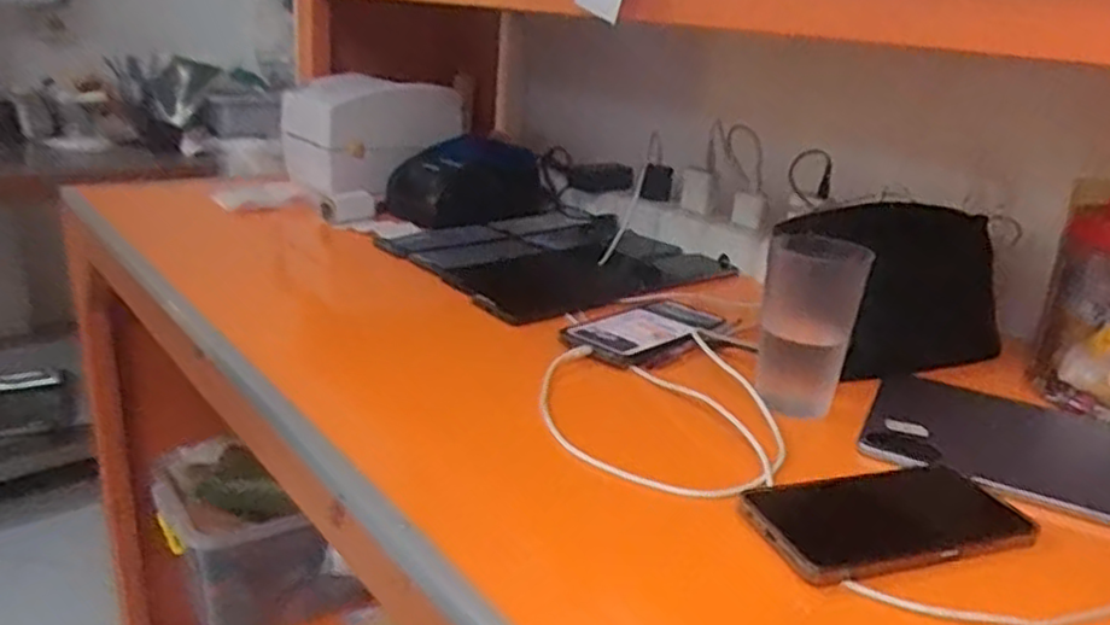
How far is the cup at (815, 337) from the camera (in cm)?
64.8
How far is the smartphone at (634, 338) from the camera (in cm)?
76.0
